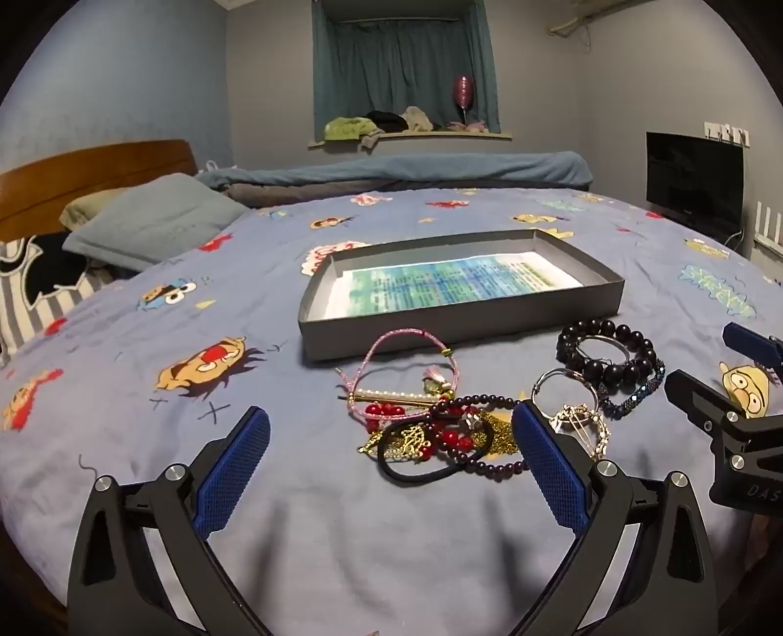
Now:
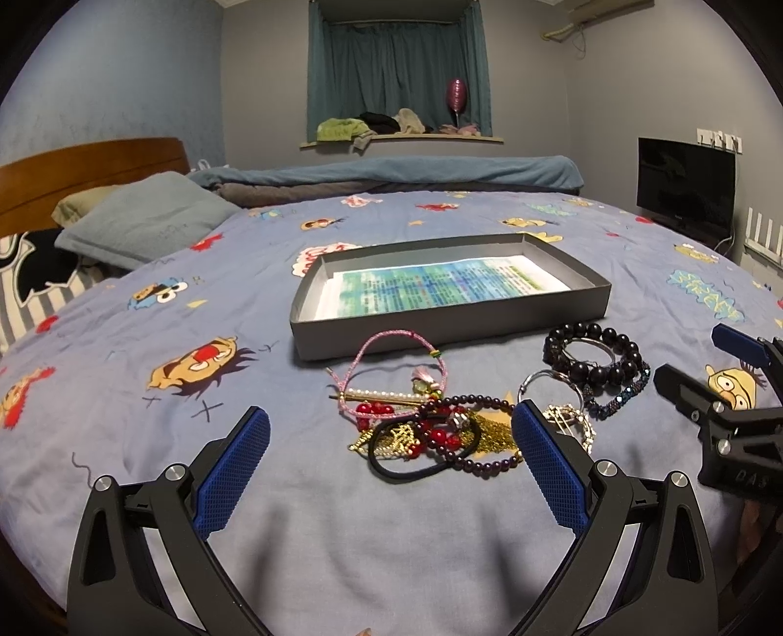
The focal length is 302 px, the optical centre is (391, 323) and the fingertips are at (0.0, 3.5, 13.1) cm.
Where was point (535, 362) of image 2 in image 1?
[548, 360]
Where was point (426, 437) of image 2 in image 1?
[438, 438]
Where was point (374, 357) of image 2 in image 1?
[384, 356]
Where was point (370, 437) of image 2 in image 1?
[380, 438]
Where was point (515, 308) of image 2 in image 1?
[527, 305]
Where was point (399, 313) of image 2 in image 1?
[409, 311]
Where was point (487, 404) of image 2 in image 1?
[500, 404]
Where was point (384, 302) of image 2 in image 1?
[395, 300]
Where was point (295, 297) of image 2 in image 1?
[304, 296]
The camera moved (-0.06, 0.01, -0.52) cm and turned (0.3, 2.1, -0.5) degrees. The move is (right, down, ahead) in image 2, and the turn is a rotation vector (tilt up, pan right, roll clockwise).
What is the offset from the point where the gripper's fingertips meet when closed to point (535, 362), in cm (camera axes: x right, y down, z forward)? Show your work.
In image 1: (548, 360)
Lens distortion: too large to triangulate
Estimated depth ~ 20.6 cm
Right of the camera ~ 10.7 cm
Down from the camera ~ 2.9 cm
Offset = (right, down, depth) - fingertips = (10.7, 2.9, 20.6) - (0.0, 3.5, 13.1) = (10.7, -0.6, 7.5) cm
Between the fingers? no
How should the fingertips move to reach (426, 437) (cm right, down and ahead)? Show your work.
In image 1: (438, 438)
Lens distortion: small
Without the rotation = (438, 438) rotated by (-0.3, -2.1, 0.5) degrees = (426, 440)
Parallax in y = 440 - 437 = 3 px, too small to triangulate
Estimated depth ~ 15.5 cm
Right of the camera ~ 1.9 cm
Down from the camera ~ 6.2 cm
Offset = (right, down, depth) - fingertips = (1.9, 6.2, 15.5) - (0.0, 3.5, 13.1) = (1.9, 2.7, 2.4) cm
Between the fingers? no
